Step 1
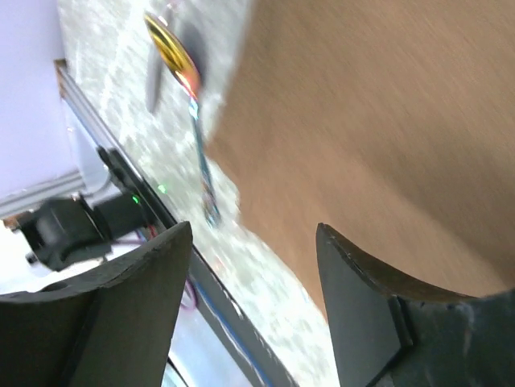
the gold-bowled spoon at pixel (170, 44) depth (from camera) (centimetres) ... 24.0
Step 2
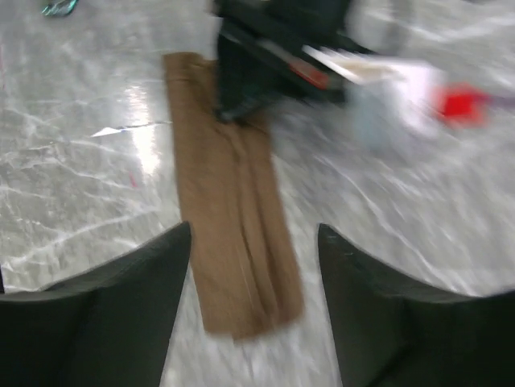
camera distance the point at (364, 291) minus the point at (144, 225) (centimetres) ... -21.1
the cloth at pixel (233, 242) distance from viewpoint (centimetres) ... 27.4
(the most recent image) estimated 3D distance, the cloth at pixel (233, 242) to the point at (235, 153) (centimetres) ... 7.9
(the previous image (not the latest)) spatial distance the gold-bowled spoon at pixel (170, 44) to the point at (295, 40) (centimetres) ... 10.8
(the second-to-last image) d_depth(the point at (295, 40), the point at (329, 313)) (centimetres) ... 6.0
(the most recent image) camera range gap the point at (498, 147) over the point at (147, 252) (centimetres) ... 20.5
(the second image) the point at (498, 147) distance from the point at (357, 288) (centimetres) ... 31.3
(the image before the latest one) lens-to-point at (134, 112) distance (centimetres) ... 39.0
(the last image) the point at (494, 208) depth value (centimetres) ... 30.8
